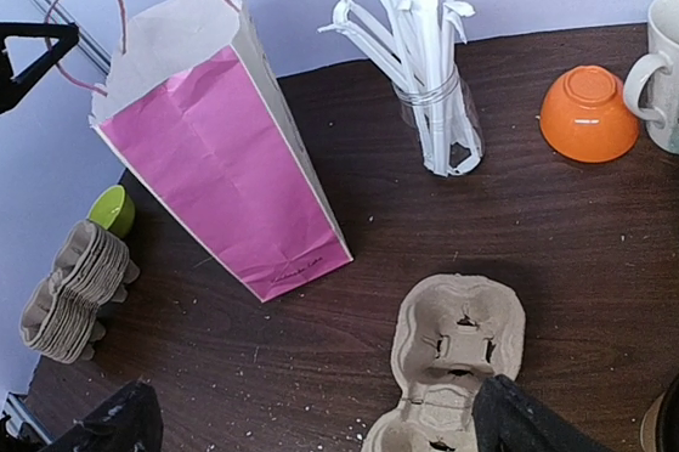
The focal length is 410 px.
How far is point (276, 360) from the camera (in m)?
0.407
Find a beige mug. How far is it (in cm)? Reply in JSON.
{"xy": [662, 71], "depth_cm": 25.4}
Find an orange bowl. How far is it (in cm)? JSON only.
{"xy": [587, 123], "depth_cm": 33.9}
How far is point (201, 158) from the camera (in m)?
0.306
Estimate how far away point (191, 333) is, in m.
0.481
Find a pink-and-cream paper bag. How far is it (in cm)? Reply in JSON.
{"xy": [192, 113], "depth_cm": 27.8}
